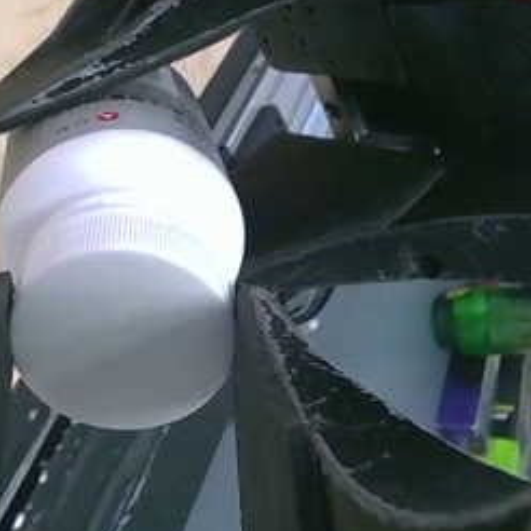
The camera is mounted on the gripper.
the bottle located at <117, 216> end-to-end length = 6 cm
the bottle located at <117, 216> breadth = 4 cm
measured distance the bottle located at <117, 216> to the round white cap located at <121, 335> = 2 cm
